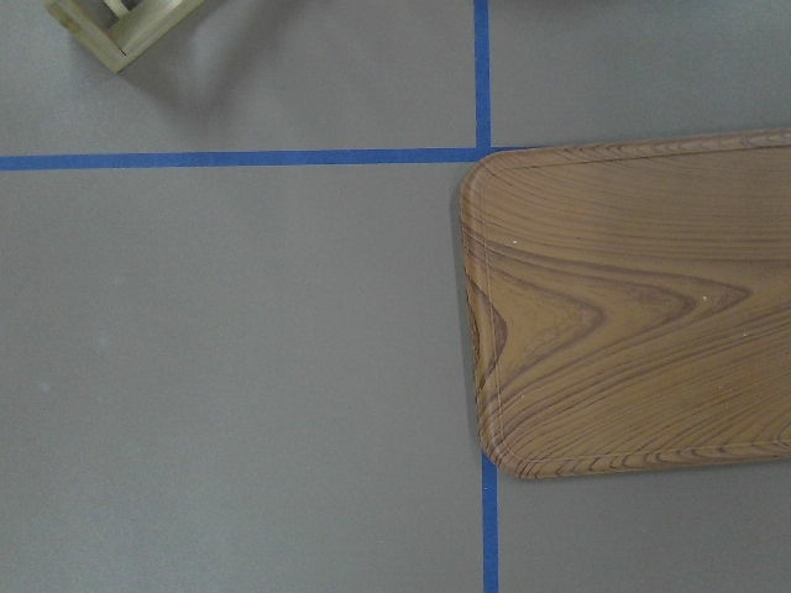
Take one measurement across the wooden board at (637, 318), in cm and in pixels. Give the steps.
Actual size ≈ 21.1 cm
Edge pixels: (623, 145), (650, 469)
Size in pixels = √((650 - 623)² + (469 - 145)²) = 325 px
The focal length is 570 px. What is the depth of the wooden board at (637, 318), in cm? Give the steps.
Depth = focal length · actual size / size in pixels = 570 · 21.1 / 325 = 37.0 cm
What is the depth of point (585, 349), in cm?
37.2
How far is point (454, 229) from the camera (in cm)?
39.0
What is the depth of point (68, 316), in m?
0.391
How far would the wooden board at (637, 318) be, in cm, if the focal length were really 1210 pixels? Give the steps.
Depth = focal length · actual size / size in pixels = 1210 · 21.1 / 325 = 78.6 cm
